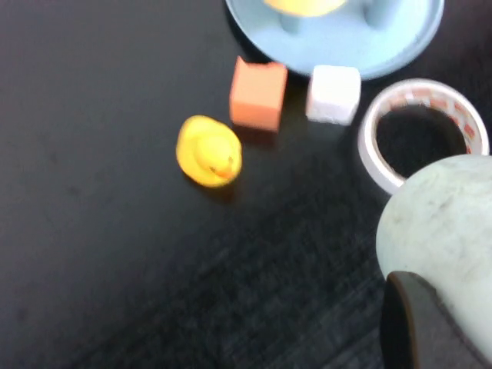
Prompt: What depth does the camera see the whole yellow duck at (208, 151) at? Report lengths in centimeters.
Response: 32.1 cm.

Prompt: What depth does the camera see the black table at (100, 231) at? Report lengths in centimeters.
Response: 33.2 cm.

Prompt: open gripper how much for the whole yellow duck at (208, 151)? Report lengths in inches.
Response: 1.9 in.

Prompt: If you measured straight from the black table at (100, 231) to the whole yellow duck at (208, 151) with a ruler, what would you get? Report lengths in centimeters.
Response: 9.6 cm.

